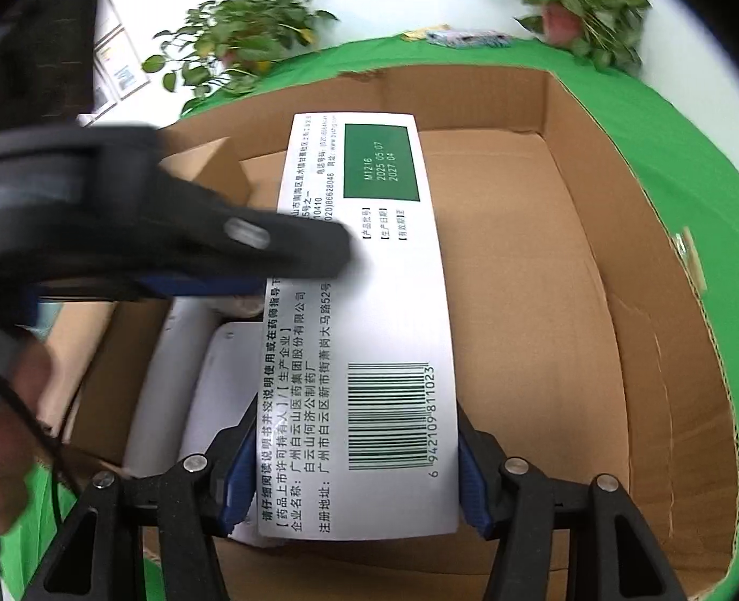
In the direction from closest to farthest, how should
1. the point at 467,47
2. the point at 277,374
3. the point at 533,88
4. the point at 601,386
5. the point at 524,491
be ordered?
the point at 524,491 < the point at 277,374 < the point at 601,386 < the point at 533,88 < the point at 467,47

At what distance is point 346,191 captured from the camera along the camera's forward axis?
130 millimetres

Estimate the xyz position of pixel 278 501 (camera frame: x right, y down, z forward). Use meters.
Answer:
(-0.026, 0.058, 0.081)

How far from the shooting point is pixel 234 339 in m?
0.159

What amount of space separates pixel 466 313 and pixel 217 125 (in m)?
0.343

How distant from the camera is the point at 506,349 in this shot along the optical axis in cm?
15.8

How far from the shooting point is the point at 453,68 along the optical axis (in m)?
0.240

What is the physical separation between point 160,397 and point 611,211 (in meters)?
0.266

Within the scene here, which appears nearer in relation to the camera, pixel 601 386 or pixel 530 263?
pixel 601 386

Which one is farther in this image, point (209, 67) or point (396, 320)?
point (209, 67)

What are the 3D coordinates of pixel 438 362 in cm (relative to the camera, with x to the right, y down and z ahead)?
(2.2, 2.0, 10.2)

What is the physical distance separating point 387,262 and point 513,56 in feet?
2.358

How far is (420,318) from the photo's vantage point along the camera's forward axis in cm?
10.8

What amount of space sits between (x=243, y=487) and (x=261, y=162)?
1.102 ft

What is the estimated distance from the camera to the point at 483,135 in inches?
10.83

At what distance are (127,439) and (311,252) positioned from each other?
143mm

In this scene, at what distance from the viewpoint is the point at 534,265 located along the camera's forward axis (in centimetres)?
18.3

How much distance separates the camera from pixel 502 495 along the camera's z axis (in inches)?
2.69

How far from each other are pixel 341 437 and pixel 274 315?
0.045m

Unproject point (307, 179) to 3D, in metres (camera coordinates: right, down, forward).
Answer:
(-0.027, -0.053, 0.134)

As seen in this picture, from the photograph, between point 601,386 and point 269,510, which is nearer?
point 269,510

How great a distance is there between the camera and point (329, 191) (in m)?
0.131

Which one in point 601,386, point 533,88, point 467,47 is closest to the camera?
point 601,386
